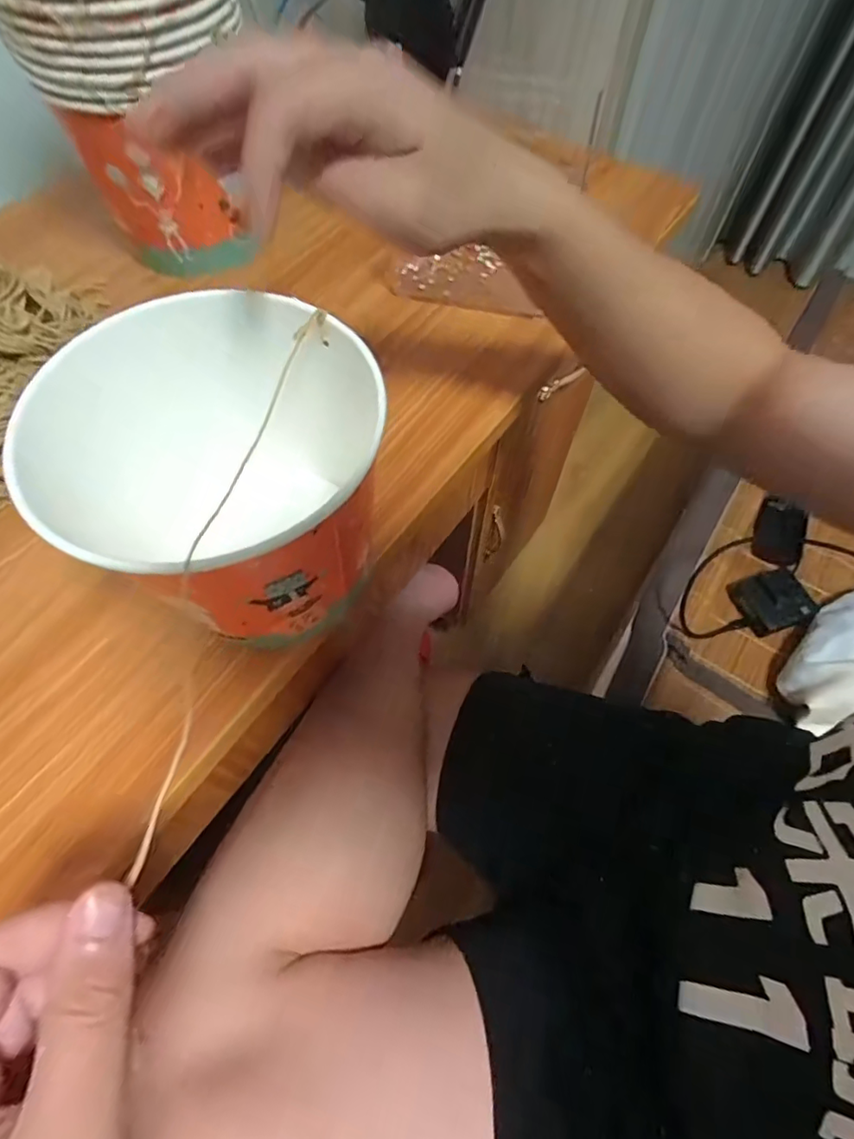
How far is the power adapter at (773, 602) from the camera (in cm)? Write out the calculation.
Edges: (741, 620), (809, 594)
Actual size ≈ 9.7 cm
Size in the image = √((809 - 741)² + (620 - 594)²) = 73 px
Focal length ≈ 540 px
Depth = focal length × actual size / size in the image = 540 × 9.7 / 73 = 71.8 cm
